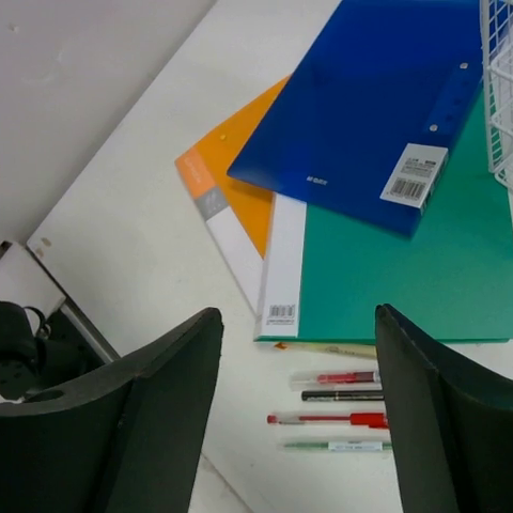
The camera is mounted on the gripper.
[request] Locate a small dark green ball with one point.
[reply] Not found.
